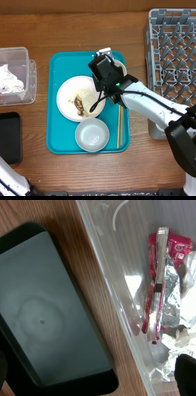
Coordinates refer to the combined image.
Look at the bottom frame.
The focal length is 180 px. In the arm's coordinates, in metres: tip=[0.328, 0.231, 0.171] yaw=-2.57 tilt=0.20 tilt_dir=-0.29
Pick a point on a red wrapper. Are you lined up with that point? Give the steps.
Red wrapper: at (162, 281)
Going straight down, the gripper lands at: (106, 285)
Offset right in the picture ≈ 0.063 m
Offset up in the picture ≈ 0.021 m
Picture right, in the arm's axes = (cos(yaw), sin(yaw)) = (cos(-2.57), sin(-2.57)) = (-0.841, -0.541)
Picture up, in the arm's axes = (-sin(yaw), cos(yaw)) = (0.541, -0.841)
Move = offset right · picture right + offset up · picture up = 0.063 · (-0.841, -0.541) + 0.021 · (0.541, -0.841) = (-0.042, -0.052) m
Target = tip + move = (0.328, 0.231) + (-0.042, -0.052) = (0.286, 0.179) m
Length of the move = √((-0.042)² + (-0.052)²) = 0.067 m
Lined up (within 0.02 m)? 0.067 ≥ 0.02, so no
